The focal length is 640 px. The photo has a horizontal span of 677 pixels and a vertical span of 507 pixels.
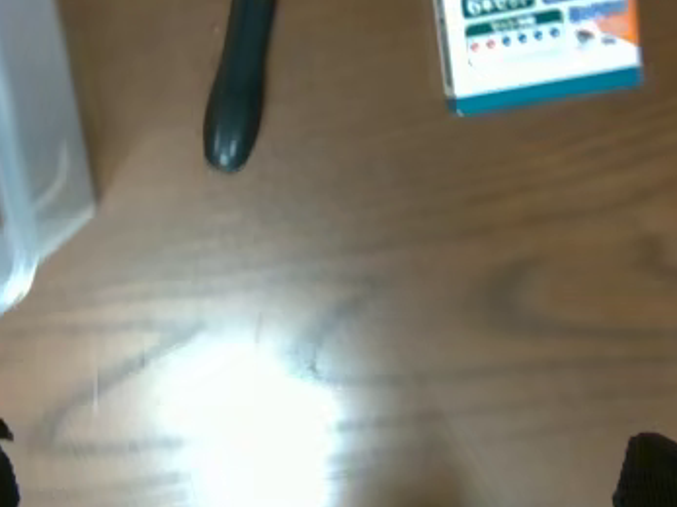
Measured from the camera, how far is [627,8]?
25.5cm

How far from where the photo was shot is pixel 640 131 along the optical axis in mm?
290

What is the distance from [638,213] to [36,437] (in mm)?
315

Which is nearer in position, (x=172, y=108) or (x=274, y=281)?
(x=172, y=108)

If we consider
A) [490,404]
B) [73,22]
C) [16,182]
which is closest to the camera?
[16,182]

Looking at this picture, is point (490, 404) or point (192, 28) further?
point (490, 404)

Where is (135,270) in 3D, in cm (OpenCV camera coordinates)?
(-9.7, 0.8, 29.7)

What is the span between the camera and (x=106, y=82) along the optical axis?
0.908ft

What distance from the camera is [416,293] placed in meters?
0.30

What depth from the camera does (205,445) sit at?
0.32m

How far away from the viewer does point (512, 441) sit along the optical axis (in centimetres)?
32.4

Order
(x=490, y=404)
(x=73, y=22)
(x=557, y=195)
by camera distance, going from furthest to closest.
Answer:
(x=490, y=404) > (x=557, y=195) > (x=73, y=22)

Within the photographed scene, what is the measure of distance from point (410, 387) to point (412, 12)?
17.5 cm

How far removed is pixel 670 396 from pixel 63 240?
30.5cm

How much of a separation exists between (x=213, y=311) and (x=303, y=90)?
0.366 feet

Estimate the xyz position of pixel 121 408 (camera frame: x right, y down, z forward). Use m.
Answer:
(-0.109, 0.078, 0.314)

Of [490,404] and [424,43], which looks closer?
[424,43]

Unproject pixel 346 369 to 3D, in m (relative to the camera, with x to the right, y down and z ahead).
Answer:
(0.004, 0.057, 0.312)

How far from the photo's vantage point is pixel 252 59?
264mm

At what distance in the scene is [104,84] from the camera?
277 mm

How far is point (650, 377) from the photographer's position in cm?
31.8

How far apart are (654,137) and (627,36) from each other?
0.06m

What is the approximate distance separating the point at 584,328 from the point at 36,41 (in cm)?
28.3
